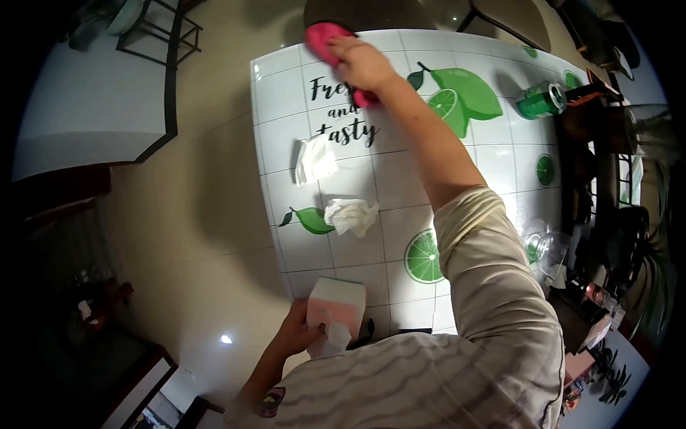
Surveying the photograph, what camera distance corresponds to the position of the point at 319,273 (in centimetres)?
42.4

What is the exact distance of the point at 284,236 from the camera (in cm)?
41.0

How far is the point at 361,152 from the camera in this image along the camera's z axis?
1.212 feet

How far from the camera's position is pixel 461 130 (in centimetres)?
34.2

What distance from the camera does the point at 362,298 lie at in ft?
1.197

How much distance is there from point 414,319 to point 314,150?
0.401 meters

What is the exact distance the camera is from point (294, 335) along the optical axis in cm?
34.1

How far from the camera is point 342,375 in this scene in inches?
8.78

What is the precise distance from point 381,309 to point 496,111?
47.5 centimetres

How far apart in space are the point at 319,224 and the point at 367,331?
0.259 meters

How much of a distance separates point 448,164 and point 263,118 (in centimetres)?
33.3

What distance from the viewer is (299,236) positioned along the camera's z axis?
0.408 meters

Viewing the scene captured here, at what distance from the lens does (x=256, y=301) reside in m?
1.725

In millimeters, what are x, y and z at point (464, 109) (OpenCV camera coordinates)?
(216, -196, 333)

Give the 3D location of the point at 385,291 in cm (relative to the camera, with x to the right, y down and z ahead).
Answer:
(7.5, 15.3, 42.4)

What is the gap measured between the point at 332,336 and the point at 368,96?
0.411m

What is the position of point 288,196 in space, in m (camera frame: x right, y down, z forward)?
(-0.110, -0.036, 0.396)
